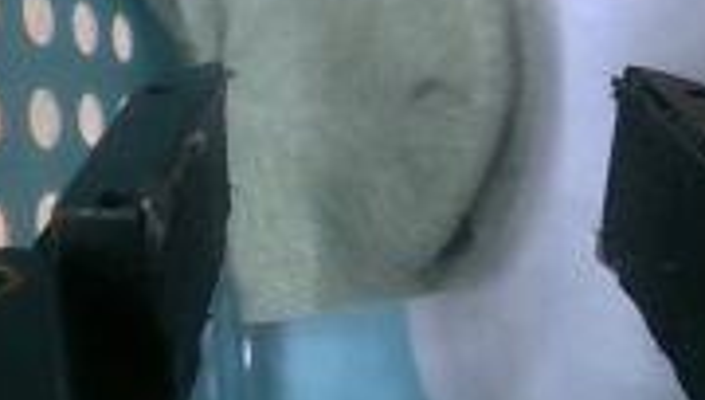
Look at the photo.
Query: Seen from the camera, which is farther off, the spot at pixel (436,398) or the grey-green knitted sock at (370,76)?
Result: the spot at pixel (436,398)
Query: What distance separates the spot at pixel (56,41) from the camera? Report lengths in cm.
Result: 12.5 cm
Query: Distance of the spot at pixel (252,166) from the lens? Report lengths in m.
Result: 0.144 m
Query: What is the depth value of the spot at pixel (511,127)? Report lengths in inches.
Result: 5.0 in
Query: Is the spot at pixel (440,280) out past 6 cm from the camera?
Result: yes
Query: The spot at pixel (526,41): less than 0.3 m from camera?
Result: yes
